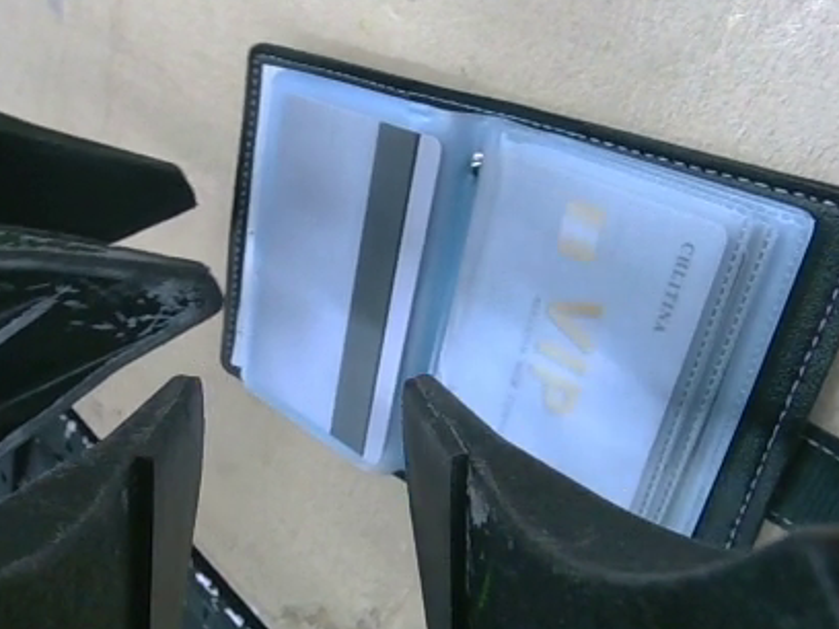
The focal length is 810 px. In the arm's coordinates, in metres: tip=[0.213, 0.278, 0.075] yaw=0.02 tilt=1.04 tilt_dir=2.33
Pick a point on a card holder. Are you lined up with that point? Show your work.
Card holder: at (638, 303)
Where the gripper would land, going straight down: (481, 343)
Gap right in the image ≈ 0.035 m
Gap up in the image ≈ 0.014 m
Image right, in the arm's axes = (cos(yaw), sin(yaw)) = (cos(0.02), sin(0.02)) = (1.000, 0.020)
Image up, in the arm's axes = (-sin(yaw), cos(yaw)) = (-0.020, 1.000)
Move = gap right * image right + gap up * image up = 0.035 * (1.000, 0.020) + 0.014 * (-0.020, 1.000) = (0.035, 0.015) m
New position = tip + move = (0.213, 0.278) + (0.035, 0.015) = (0.248, 0.293) m
Length of the move = sqrt(0.035^2 + 0.015^2) = 0.038 m
Lined up (within 0.02 m)? 0.038 >= 0.02, so no
